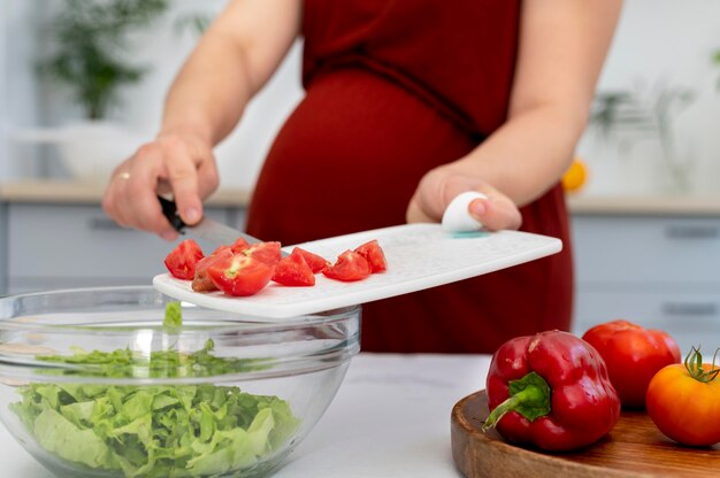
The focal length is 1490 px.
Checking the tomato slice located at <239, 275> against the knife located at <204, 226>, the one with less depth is the tomato slice.
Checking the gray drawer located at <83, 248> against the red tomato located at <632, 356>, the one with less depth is the red tomato.
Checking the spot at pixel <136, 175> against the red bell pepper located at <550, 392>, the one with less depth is the red bell pepper located at <550, 392>.
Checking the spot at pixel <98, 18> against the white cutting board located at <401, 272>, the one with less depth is the white cutting board located at <401, 272>.
